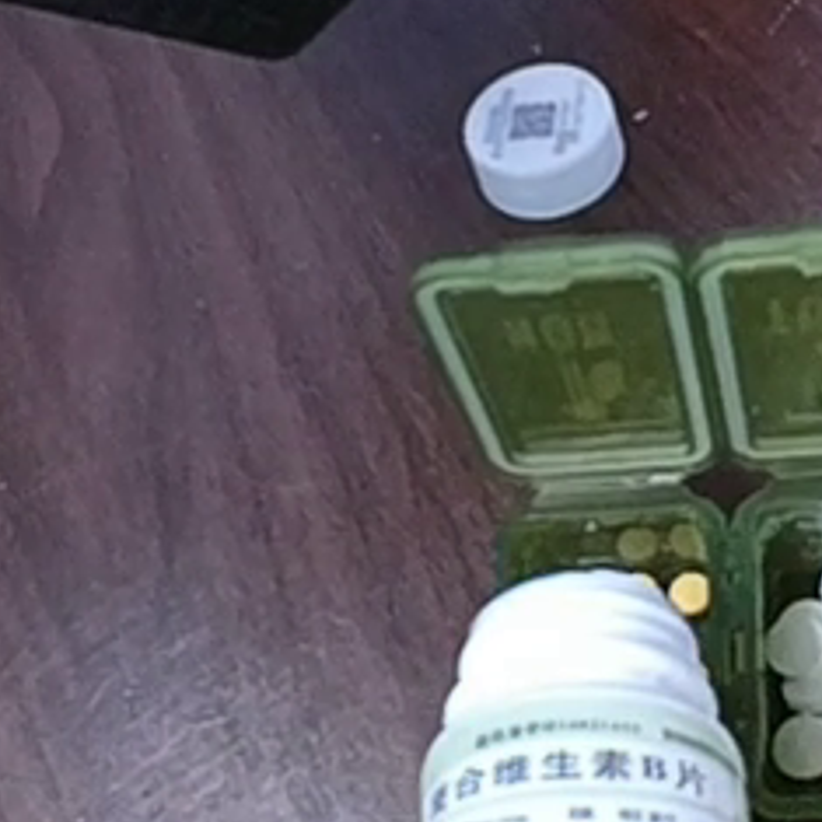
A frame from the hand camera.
Is the measured width of the cap near (547, 155) below 1 centimeter?
a) No
b) Yes
Answer: a) No
In which direction, left or right, would the cap near (547, 155) need to slide to be horizontally centred in this wrist-camera image?
a) right
b) left
Answer: b) left
